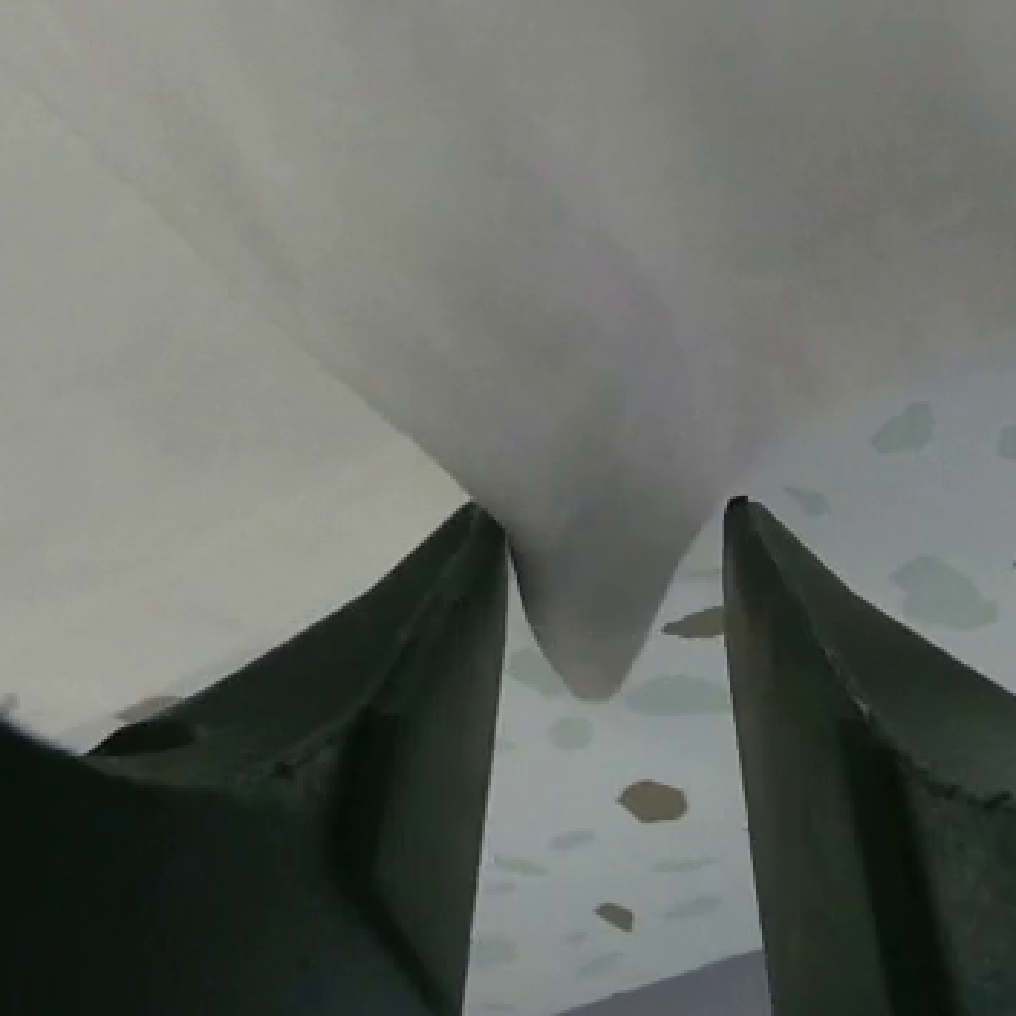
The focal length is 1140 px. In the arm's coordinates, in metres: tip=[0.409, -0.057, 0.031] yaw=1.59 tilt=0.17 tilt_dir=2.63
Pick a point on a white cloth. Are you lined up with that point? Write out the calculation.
White cloth: pixel (645, 64)
Where the gripper would land: (600, 434)
Error right in the picture ≈ 0.006 m
Error up in the picture ≈ 0.056 m
Picture right, in the arm's axes = (cos(yaw), sin(yaw)) = (cos(1.59), sin(1.59)) = (-0.019, 1.000)
Picture up, in the arm's axes = (-sin(yaw), cos(yaw)) = (-1.000, -0.019)
Move = error right * picture right + error up * picture up = 0.006 * (-0.019, 1.000) + 0.056 * (-1.000, -0.019) = (-0.056, 0.005) m
Goal = tip + move = (0.409, -0.057) + (-0.056, 0.005) = (0.353, -0.052) m
Length of the move = sqrt((-0.056)^2 + 0.005^2) = 0.056 m
Lined up (within 0.02 m)? 0.056 >= 0.02, so no
